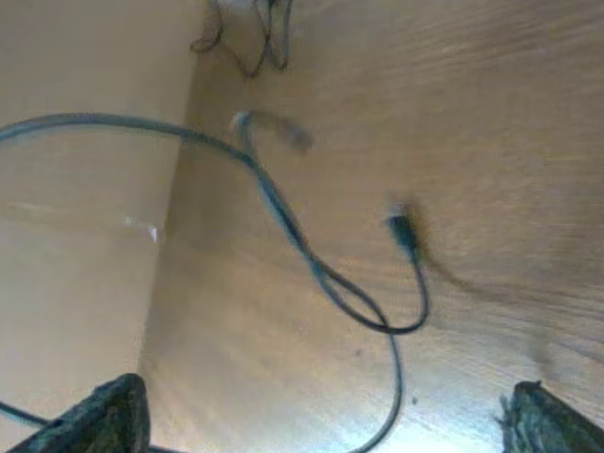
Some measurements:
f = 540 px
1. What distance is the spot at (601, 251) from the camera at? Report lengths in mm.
Around 252 millimeters.
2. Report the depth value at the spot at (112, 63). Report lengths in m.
Depth: 0.856 meters.
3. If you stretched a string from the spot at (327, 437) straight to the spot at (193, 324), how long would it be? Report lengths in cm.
I'd say 34.5 centimeters.
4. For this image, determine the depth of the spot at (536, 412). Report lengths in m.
Maybe 0.080 meters.
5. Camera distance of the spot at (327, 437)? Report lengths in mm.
Roughly 426 millimeters from the viewpoint.
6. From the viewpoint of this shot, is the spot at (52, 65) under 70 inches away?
Yes
